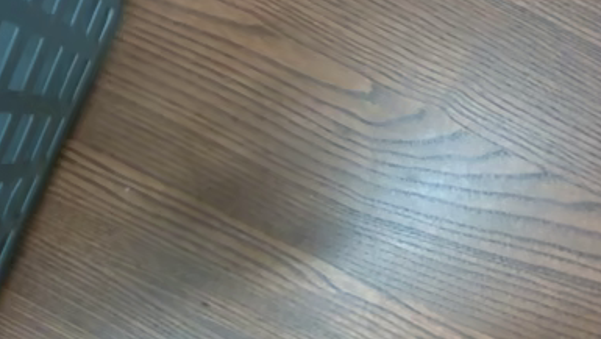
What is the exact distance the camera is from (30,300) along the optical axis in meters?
0.345

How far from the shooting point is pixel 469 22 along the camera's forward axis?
0.339 m

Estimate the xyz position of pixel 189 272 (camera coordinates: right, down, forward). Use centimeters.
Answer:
(-7.5, 7.0, 34.3)

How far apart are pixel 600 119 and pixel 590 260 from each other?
0.316 feet

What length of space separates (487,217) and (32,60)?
11.15 inches

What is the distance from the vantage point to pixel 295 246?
1.123 ft

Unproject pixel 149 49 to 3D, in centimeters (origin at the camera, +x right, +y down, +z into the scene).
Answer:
(-10.0, -7.9, 34.1)

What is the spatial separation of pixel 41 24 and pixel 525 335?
34.4 cm

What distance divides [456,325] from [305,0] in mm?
242

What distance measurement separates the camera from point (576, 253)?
341 millimetres

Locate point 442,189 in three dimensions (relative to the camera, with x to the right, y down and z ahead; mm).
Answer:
(96, 14, 341)

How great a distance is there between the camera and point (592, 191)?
1.115ft

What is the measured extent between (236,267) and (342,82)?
5.66 inches

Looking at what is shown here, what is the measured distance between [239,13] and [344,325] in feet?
0.725

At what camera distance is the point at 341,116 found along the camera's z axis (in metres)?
0.341

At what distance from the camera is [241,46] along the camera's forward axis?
34.1 cm

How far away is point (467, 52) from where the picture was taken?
0.339 m

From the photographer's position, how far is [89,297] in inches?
13.55
